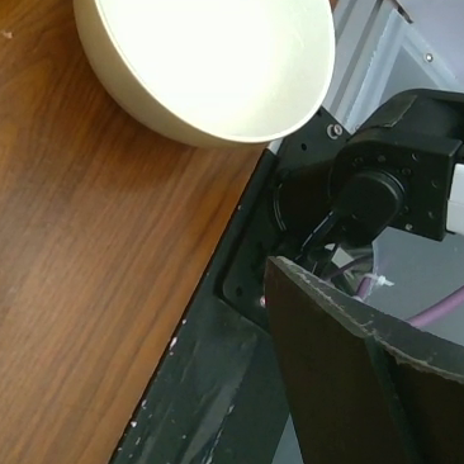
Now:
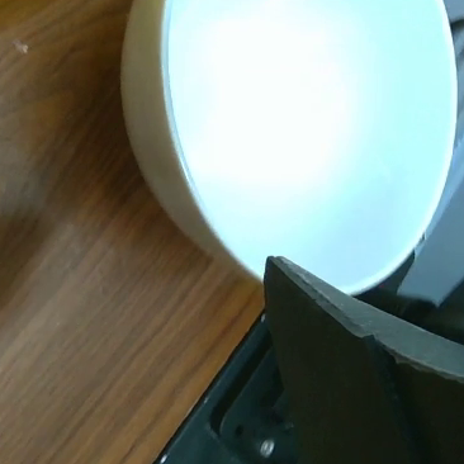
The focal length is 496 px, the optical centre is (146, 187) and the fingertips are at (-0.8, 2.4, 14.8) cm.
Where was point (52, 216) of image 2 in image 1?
[55, 146]
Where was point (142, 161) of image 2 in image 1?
[111, 90]
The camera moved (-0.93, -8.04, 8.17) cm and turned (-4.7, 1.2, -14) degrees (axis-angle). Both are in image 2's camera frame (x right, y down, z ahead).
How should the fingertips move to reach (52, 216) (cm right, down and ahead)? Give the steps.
In image 1: (55, 146)
Lens distortion: small
Without the rotation = (55, 146) rotated by (4.7, -1.2, 14) degrees = (61, 82)
Disparity in y = 82 - 216 = -134 px
Pixels from centre = 82 - 187 = -105 px
Depth = (focal length * move down - pixels from centre * move ahead) / disparity = (496 * (-8.04) - (-105) * 8.17) / (-134) = (-3987.84 - (-857.85)) / (-134) = -3129.99 / (-134) = 23.4 cm
Right of the camera = (x - centre x) * depth / focal length = (52 - 146) * 23.4 / 496 = -4.4 cm
Down from the camera = (y - centre y) * depth / focal length = (216 - 187) * 23.4 / 496 = 1.4 cm
Offset = (right, down, depth) - fingertips = (-4.4, 1.4, 23.4) - (-0.8, 2.4, 14.8) = (-3.6, -1.0, 8.6) cm
Would the fingertips close on that exact spot? no
